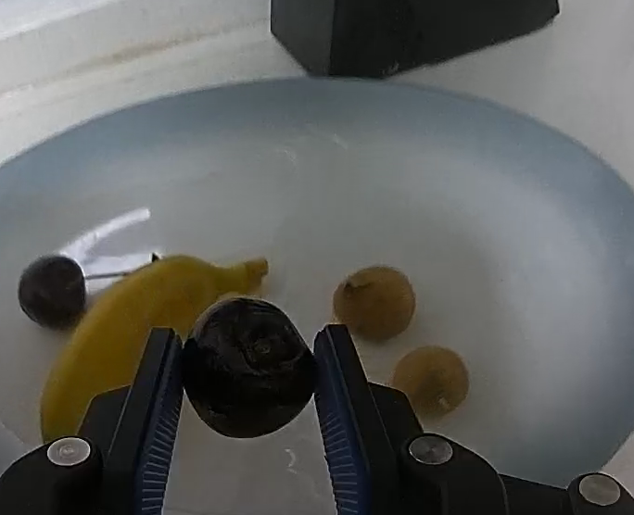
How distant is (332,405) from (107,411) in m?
0.039

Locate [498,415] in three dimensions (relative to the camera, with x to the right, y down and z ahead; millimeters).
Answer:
(59, 52, 175)

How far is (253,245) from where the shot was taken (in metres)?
0.231

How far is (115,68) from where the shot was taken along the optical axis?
0.338 m

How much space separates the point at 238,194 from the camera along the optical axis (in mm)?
250

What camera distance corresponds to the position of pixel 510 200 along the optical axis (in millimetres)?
232

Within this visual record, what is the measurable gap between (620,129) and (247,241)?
0.201 meters

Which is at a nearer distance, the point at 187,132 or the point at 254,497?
the point at 254,497

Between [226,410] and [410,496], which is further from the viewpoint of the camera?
[226,410]

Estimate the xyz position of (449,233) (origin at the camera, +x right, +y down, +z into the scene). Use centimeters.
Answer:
(5.4, -0.9, 22.8)

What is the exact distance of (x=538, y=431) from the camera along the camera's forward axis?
16.6cm

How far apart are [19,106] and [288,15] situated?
7.18 inches

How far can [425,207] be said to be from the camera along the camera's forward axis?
0.776 ft

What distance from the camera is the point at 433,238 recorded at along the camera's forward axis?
0.227m

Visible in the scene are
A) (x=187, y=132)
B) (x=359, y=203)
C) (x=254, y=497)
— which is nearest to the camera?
(x=254, y=497)

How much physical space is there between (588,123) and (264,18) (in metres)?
0.215

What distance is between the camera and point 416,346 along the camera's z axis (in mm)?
196

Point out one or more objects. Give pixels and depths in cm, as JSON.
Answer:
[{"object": "pale blue plate", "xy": [591, 205], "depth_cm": 21.1}, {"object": "dark fruit", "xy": [250, 371], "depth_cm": 11.3}, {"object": "banana", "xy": [137, 307], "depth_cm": 18.2}, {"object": "dark plum", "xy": [51, 288], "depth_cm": 19.6}]
